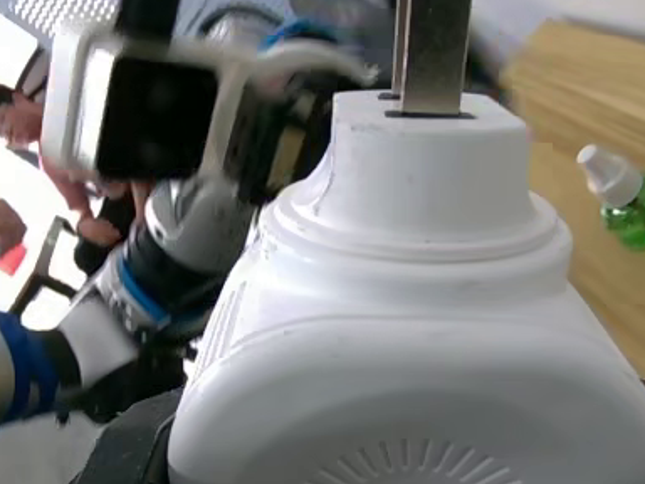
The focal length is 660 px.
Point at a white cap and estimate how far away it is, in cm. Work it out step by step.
Pixel: (615, 180)
Edge pixels: (582, 149), (632, 199)
Size in pixels = sqrt((632 - 582)^2 + (199 - 149)^2) = 71 px
Real size: about 4.4 cm
Depth = focal length * real size / size in pixels = 660 * 4.4 / 71 = 40.9 cm
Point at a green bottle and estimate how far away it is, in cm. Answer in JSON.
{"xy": [642, 209], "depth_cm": 40.5}
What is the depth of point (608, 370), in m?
0.07
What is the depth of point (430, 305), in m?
0.07
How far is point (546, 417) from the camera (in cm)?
6.8
